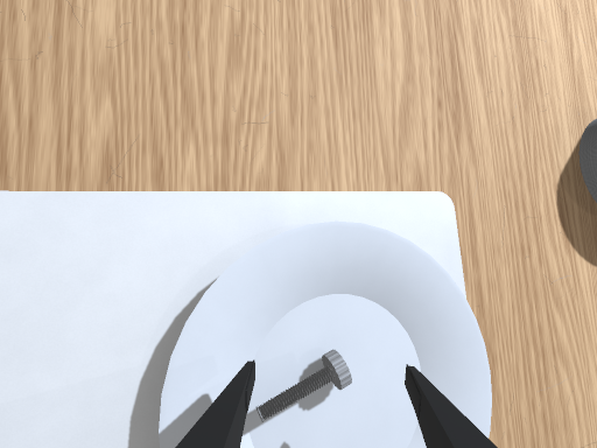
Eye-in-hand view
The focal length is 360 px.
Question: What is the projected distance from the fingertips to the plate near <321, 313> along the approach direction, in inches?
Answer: About 1.7 in, forward only.

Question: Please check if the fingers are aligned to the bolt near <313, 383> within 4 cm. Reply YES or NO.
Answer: YES

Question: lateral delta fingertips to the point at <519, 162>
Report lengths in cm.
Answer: 14.8 cm right.

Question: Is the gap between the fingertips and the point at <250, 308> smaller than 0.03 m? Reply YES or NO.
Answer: NO

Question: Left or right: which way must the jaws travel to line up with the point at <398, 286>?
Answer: That's right.

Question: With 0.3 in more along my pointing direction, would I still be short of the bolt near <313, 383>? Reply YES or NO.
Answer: YES

